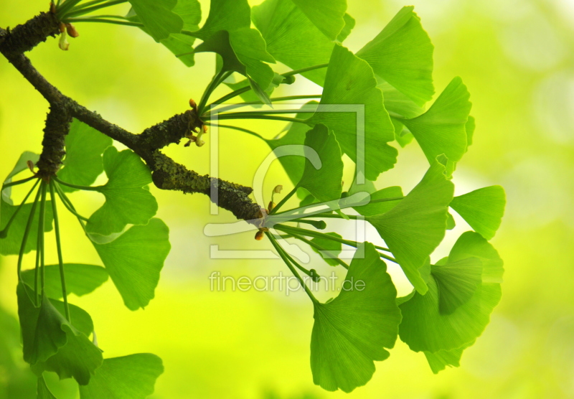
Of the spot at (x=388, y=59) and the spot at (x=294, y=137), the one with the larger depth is the spot at (x=294, y=137).
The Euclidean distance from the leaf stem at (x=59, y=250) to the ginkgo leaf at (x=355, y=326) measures 10.1 cm.
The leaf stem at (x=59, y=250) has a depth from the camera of 24.2 cm.
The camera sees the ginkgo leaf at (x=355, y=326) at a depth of 21.6 cm.
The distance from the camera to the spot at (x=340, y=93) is 21.0 cm.
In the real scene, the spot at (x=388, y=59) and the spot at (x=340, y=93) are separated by 2.8 cm, point to point.
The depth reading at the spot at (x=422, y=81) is 22.8 cm.
